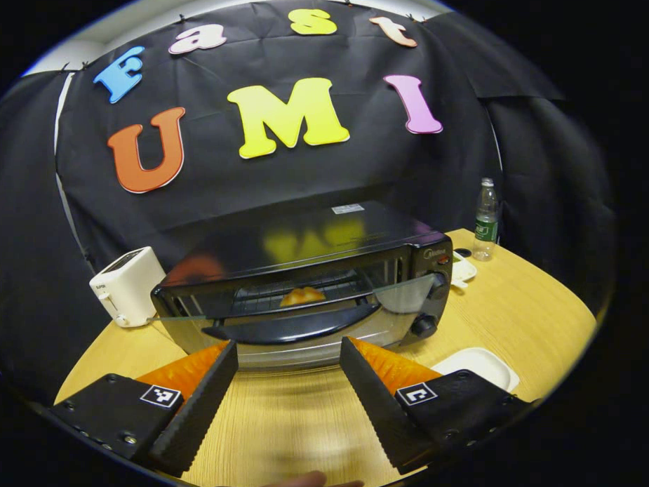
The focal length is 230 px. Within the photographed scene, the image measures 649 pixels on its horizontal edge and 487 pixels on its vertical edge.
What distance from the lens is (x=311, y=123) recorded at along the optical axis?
0.549 metres

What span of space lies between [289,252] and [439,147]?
0.711 metres

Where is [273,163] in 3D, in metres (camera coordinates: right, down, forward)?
(-0.133, -0.247, 0.563)

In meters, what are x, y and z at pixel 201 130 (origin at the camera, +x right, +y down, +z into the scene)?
(-0.335, -0.376, 0.493)

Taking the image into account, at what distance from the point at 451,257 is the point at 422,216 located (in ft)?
1.789

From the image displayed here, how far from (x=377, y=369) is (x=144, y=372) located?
388mm

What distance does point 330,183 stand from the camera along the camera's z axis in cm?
60.4

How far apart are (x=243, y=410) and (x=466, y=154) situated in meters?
0.977

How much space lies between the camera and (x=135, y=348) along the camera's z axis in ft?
0.892

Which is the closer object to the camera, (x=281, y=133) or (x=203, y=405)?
(x=203, y=405)

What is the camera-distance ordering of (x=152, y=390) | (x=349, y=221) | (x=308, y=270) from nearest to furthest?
(x=152, y=390) → (x=308, y=270) → (x=349, y=221)

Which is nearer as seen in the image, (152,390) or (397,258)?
(152,390)

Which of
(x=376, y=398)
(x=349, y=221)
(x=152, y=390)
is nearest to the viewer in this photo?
(x=152, y=390)

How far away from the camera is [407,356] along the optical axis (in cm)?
25.5

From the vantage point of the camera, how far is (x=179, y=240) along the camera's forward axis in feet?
1.865

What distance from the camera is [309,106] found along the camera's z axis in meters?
0.534

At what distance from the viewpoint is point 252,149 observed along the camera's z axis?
542 millimetres

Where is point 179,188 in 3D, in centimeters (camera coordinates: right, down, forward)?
(-40.7, -18.5, 52.7)

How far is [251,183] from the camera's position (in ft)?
1.860

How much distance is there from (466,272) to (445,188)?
1.414ft

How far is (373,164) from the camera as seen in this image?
608mm

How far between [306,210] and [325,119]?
1.014ft
